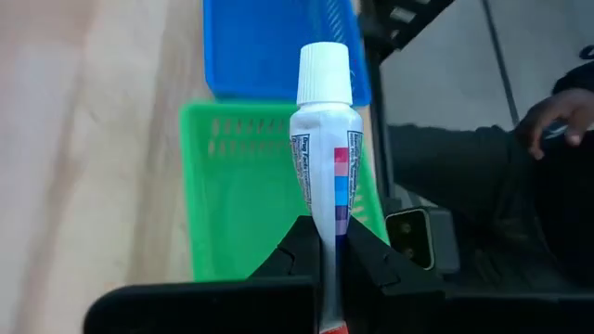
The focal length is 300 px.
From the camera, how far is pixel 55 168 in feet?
0.580

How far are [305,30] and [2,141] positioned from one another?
23.9 cm

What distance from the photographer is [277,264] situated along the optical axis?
0.220 ft

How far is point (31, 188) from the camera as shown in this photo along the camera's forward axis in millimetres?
169

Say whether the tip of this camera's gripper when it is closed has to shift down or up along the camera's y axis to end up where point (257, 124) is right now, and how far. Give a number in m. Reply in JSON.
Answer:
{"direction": "up", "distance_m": 0.047}

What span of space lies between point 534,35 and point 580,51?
0.605 metres

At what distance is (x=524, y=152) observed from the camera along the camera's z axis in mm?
600

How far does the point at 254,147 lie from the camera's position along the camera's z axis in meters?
0.206

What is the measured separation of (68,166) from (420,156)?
0.590 meters

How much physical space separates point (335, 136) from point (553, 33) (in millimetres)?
3361

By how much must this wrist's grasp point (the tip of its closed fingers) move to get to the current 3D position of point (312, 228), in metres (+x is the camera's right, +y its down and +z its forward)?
(-0.006, -0.002, -0.020)

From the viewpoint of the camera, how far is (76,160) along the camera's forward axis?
0.182 m

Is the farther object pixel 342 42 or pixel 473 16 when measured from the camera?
pixel 473 16

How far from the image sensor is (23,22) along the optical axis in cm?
19.4

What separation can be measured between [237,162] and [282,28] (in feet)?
0.458

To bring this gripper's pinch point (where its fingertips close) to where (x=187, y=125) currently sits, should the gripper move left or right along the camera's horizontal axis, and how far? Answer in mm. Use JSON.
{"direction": "left", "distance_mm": 68}

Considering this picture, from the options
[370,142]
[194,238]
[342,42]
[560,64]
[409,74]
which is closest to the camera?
[194,238]

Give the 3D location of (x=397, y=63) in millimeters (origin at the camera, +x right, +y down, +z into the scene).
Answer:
(535, -581, 1631)

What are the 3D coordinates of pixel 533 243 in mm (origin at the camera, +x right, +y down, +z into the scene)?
(454, 143, 577)

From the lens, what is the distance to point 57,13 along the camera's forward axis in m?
0.203

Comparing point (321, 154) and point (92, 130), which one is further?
point (92, 130)

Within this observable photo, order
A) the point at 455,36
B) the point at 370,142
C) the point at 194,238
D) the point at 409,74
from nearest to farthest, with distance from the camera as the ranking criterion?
the point at 194,238 → the point at 370,142 → the point at 409,74 → the point at 455,36

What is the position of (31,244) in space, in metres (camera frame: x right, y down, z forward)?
(-0.146, 0.041, 0.162)

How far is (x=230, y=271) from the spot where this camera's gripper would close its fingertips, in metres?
0.112

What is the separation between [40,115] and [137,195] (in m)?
0.075

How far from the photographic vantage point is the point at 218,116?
0.169 m
